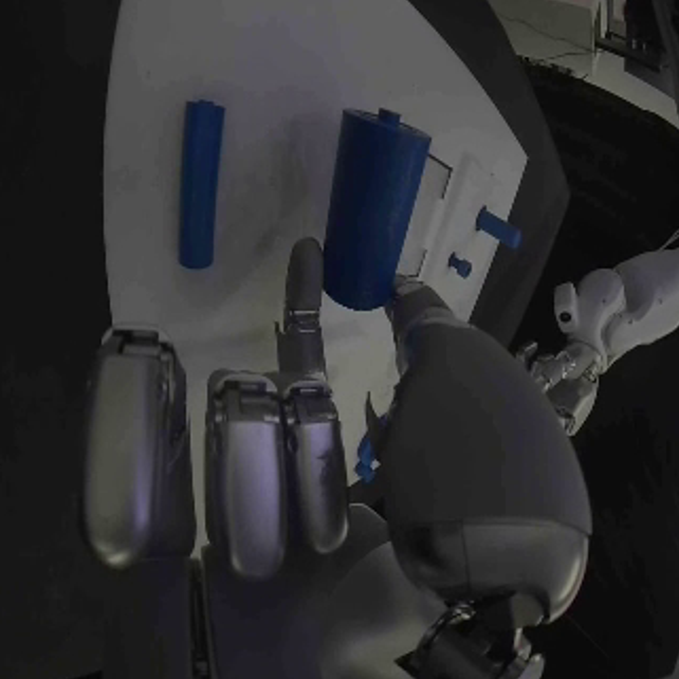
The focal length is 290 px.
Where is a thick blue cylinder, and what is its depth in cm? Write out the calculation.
Location: (204, 121)
Edges: (194, 268), (205, 103)
Apparent size = sqrt((205 - 194)^2 + (268 - 103)^2) = 165 px
True size ≈ 5.0 cm
Depth = focal length * true size / apparent size = 290 * 5.0 / 165 = 8.8 cm
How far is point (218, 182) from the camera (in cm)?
10.7
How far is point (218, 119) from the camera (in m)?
0.084
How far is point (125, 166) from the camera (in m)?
0.079
